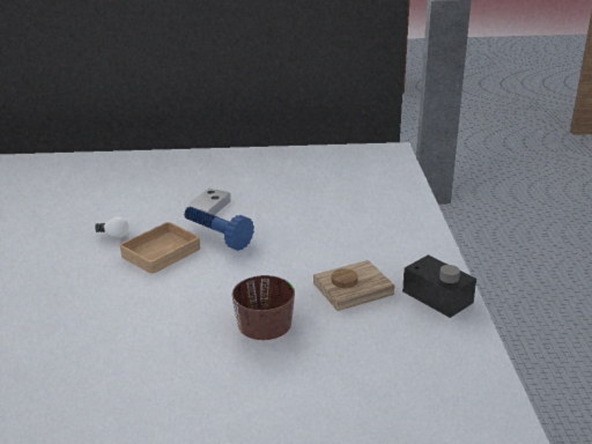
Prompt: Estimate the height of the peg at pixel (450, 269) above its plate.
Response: Approximately 1 cm.

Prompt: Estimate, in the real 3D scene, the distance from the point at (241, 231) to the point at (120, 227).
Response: Approximately 17 cm.

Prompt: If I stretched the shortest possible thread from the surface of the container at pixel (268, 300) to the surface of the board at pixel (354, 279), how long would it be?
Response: Approximately 5 cm.

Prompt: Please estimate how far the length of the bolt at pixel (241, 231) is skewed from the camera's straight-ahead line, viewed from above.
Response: Approximately 52 deg.

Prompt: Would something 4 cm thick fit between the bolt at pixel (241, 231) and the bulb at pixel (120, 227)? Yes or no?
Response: Yes.

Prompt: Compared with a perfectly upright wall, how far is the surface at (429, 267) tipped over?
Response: Approximately 90 deg.

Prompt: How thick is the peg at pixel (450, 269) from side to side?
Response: Approximately 2 cm.

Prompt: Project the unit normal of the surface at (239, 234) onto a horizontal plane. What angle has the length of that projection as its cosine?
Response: Approximately 1 deg.

